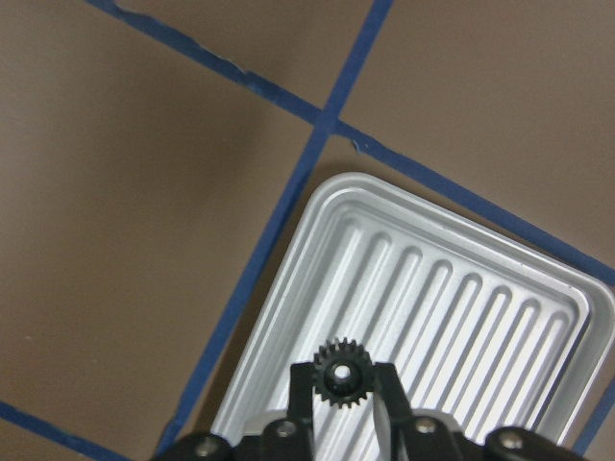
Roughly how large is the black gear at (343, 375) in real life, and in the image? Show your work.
Real span ≈ 2.1 cm
Edges: (341, 341), (345, 404)
Span in the image = √((345 - 341)² + (404 - 341)²) = 63 px
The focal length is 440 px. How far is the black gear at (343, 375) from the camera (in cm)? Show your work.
Distance from the camera = focal length × real span / span in the image = 440 × 2.1 / 63 = 14.7 cm
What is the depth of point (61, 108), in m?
0.26
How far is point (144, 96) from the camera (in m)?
0.26
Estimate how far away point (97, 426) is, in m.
0.29
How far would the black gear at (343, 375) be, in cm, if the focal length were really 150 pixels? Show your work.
Distance from the camera = focal length × real span / span in the image = 150 × 2.1 / 63 = 5.0 cm
